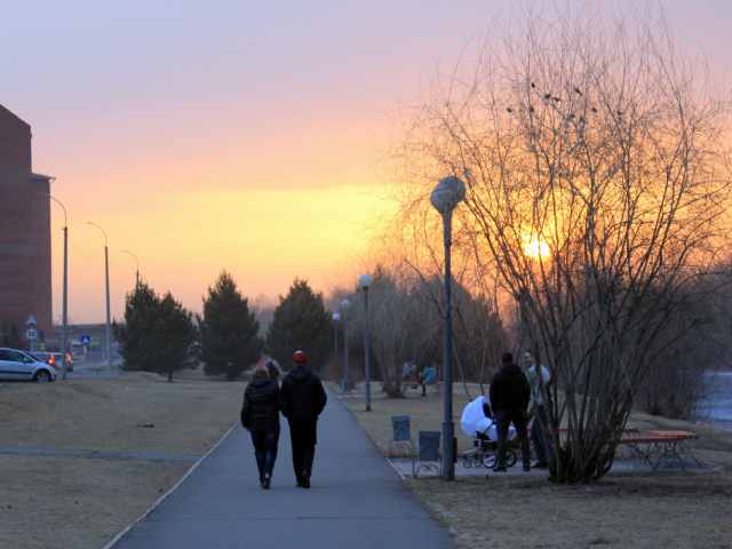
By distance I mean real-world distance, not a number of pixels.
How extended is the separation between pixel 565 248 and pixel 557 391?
2.58 m

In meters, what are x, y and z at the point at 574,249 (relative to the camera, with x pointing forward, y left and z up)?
(15.65, -2.86, 0.34)

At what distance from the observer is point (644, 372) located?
53.6ft

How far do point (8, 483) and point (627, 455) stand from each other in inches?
449

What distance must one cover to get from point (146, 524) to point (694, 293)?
27.9 feet

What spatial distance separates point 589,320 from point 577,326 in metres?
0.88

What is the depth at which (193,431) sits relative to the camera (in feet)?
96.8

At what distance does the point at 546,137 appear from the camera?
50.9 feet

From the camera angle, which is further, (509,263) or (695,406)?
(695,406)

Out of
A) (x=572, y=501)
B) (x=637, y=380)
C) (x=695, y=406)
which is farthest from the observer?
(x=695, y=406)

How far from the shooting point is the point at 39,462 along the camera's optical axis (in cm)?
1948

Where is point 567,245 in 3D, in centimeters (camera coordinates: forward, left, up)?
(1555, -275, 40)

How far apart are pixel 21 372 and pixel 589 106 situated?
39.9 metres

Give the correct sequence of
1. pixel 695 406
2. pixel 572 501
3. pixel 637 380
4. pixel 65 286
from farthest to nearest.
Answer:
pixel 65 286, pixel 695 406, pixel 637 380, pixel 572 501

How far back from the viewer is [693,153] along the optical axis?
15.2 meters

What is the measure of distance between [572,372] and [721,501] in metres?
2.75

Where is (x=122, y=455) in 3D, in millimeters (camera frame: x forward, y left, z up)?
(21788, 4628, -3452)

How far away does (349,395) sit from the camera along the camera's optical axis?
55.7m

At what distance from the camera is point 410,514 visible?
1276cm

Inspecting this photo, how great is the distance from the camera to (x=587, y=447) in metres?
15.9

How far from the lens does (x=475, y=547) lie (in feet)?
34.0

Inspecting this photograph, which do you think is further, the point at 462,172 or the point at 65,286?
the point at 65,286

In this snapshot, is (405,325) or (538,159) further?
(405,325)
